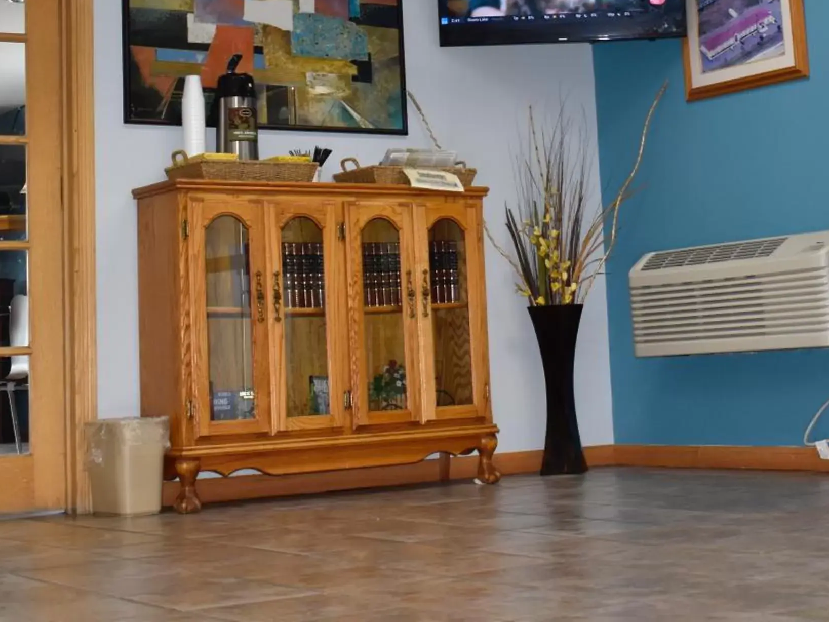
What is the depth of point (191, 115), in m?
5.086
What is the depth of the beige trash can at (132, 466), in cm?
467.2
